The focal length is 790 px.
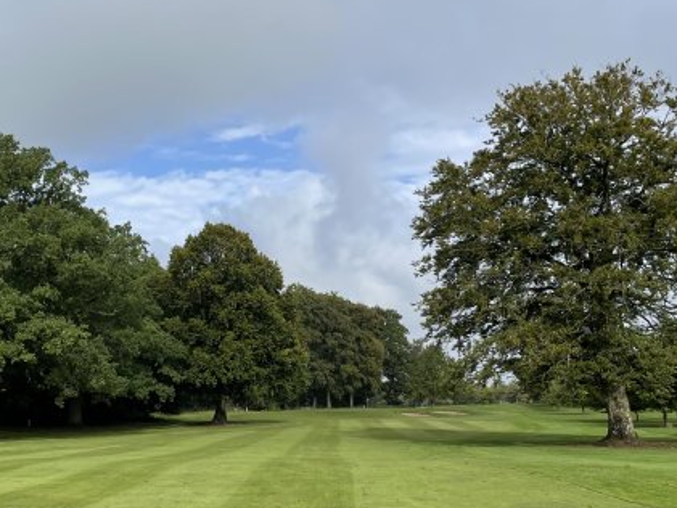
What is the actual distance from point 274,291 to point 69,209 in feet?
80.5

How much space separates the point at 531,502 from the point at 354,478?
5.05 m

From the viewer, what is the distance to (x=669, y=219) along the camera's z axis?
103 feet

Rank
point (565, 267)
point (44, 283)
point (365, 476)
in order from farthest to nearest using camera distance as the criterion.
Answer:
point (44, 283)
point (565, 267)
point (365, 476)

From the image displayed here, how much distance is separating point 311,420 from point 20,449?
40141 mm

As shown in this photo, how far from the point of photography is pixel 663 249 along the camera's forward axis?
3350cm

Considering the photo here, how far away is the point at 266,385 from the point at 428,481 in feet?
149

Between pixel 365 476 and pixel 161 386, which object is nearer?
pixel 365 476

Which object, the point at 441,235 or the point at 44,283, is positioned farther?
the point at 44,283

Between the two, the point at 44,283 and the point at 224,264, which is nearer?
the point at 44,283

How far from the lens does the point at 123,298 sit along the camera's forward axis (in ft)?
158

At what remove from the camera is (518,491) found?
17.2 metres

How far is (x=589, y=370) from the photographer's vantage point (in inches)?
1238

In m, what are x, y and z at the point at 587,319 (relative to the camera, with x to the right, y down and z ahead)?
(10.07, 2.65, 32.88)

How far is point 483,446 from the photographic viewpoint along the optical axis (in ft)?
111

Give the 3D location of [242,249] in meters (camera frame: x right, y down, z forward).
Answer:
(-8.22, -0.33, 66.44)

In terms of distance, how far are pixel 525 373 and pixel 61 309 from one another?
27139 millimetres

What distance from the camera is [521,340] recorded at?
31916 mm

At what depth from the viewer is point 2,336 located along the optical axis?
39.5 meters

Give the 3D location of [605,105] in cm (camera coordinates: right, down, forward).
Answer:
(1129, -632, 3436)

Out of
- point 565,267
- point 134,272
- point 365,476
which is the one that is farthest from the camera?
point 134,272

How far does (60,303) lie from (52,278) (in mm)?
1920

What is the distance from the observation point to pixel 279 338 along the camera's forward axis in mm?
64753
